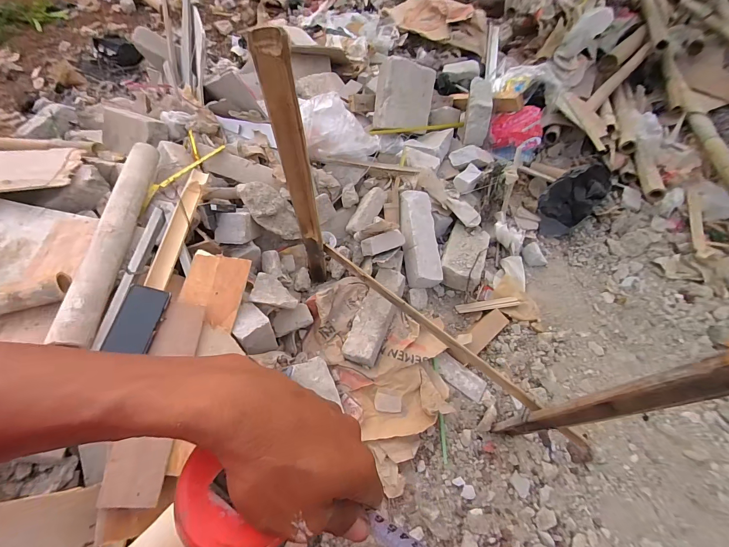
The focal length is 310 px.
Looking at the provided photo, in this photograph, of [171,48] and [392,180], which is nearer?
[392,180]

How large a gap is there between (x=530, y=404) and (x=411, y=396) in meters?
0.264

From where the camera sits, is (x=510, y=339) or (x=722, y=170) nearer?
(x=510, y=339)

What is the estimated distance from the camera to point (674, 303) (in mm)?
971

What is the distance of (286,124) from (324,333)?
0.503 meters

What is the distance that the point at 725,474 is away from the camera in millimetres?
718

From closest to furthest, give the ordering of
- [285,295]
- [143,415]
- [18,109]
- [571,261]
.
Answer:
[143,415] → [285,295] → [571,261] → [18,109]

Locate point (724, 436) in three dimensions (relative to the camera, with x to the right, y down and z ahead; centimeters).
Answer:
(86.6, 39.2, 75.5)

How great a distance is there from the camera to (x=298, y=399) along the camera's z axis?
17.9 centimetres

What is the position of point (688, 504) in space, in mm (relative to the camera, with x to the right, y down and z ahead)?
(725, 518, 703)

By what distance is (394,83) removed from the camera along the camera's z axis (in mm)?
1080

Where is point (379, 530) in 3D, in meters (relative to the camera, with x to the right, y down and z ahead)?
(0.010, 0.174, 0.212)

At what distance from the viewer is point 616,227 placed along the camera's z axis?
3.928ft

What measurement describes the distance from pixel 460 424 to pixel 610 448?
370 mm

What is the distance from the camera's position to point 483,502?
0.677 meters

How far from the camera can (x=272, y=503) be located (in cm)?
15.3

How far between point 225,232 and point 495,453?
0.840 meters

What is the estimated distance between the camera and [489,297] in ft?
3.197

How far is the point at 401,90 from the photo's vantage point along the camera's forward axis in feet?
3.589

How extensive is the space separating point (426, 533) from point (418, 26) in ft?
6.606

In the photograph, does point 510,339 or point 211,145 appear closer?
point 510,339

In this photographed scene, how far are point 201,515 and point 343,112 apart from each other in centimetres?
98.2

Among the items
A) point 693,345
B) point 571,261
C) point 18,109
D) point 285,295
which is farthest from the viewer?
point 18,109
